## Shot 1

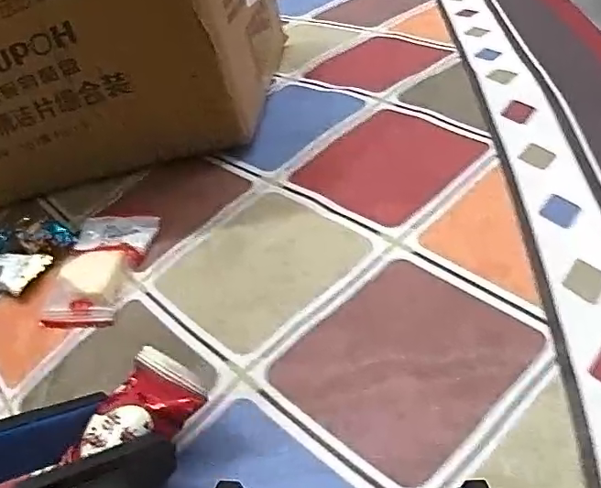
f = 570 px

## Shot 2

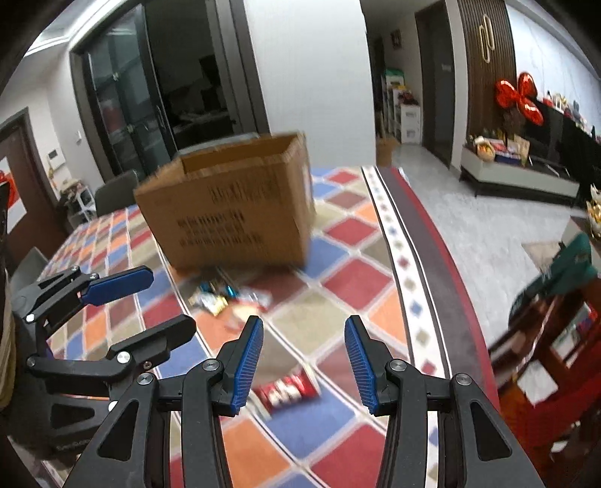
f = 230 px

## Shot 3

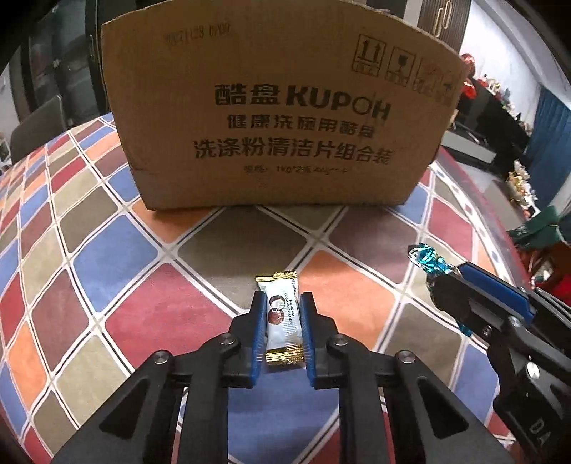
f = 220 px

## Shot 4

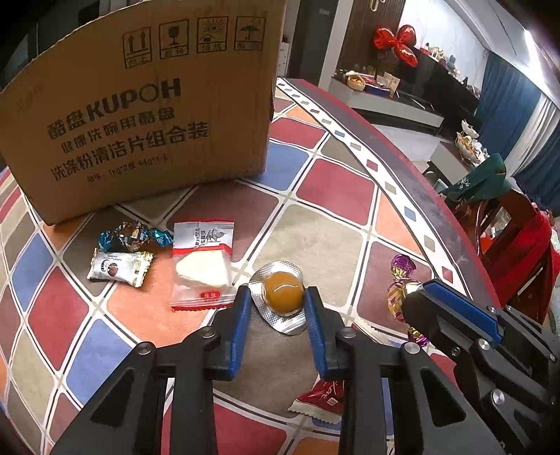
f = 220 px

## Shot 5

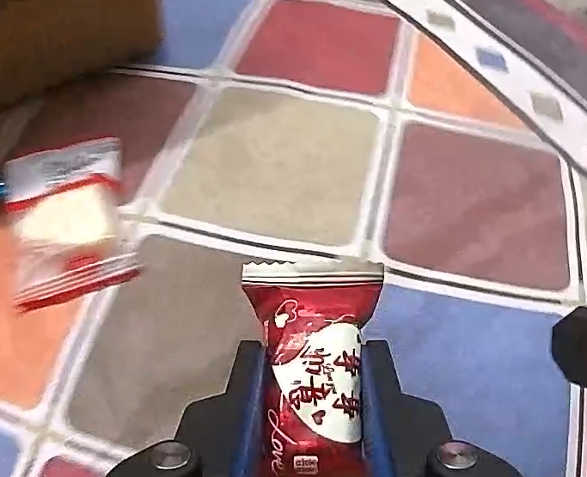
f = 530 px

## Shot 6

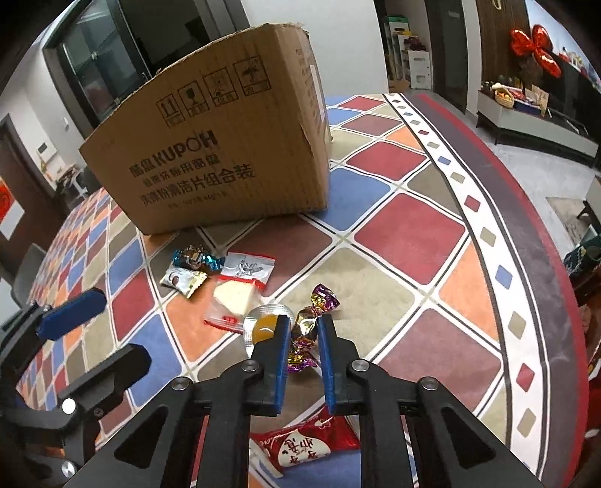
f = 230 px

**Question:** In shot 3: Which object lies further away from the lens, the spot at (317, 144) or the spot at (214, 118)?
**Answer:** It would be the spot at (317, 144).

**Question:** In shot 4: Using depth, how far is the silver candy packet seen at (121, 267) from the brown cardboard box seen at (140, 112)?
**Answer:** I'd say 4.0 inches.

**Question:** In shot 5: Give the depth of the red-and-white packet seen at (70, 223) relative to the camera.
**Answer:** Roughly 6.3 inches.

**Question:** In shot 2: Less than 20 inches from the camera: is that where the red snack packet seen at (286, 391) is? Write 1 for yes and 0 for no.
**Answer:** 1

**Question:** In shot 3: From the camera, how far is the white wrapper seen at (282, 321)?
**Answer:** Its depth is about 4.5 inches.

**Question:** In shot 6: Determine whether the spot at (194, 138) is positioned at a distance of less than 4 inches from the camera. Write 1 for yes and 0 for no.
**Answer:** 0

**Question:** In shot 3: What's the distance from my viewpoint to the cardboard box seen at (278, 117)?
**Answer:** I'd estimate 4.3 inches.

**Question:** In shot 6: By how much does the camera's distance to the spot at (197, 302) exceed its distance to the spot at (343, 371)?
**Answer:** Something like 3.7 inches.

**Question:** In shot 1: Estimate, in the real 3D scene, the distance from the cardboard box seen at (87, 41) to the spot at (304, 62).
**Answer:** Around 5.9 inches.

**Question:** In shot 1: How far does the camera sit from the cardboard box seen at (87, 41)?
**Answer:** About 9.4 inches from the camera.

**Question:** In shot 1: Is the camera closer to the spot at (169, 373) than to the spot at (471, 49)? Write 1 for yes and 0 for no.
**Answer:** 1

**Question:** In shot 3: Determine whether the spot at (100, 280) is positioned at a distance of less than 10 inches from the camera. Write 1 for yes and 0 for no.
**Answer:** 1

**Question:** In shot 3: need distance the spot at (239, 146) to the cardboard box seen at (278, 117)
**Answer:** Approximately 1.2 inches.

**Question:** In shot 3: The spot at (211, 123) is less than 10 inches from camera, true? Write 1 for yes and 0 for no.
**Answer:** 1

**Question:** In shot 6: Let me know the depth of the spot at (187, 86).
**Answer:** Its depth is about 4.0 inches.

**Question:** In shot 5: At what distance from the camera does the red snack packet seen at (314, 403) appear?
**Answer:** It's 4.4 inches away.

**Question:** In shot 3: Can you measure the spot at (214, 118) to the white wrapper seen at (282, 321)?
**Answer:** Best guess: 4.6 inches.

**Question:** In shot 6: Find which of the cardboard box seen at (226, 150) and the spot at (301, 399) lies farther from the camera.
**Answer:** The cardboard box seen at (226, 150) is the farther one.

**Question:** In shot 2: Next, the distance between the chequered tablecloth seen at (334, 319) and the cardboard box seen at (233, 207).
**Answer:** Best guess: 6.7 inches.

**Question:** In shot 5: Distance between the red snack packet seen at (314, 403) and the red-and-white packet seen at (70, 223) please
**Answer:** The distance is about 3.9 inches.

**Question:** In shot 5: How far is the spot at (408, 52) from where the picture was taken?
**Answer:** 9.0 inches or so.

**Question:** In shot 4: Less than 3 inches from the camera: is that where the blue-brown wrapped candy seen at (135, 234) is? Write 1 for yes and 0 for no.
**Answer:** 0

